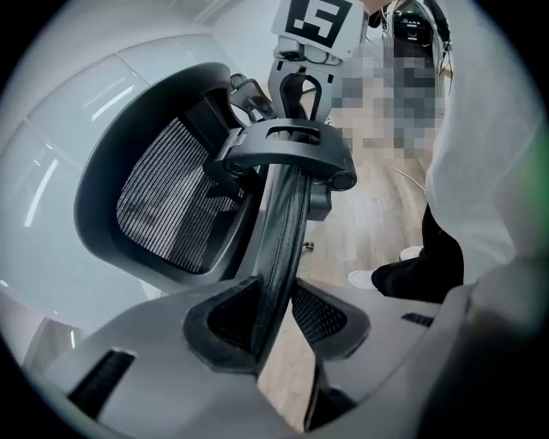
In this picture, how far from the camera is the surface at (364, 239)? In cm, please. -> 73.9 centimeters
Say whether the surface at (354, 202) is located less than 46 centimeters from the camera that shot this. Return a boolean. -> False
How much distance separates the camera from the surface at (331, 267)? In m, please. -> 0.770 meters
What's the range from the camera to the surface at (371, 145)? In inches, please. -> 38.3 inches
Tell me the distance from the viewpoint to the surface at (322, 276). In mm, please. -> 773 millimeters
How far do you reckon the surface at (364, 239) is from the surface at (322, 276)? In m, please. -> 0.365 meters
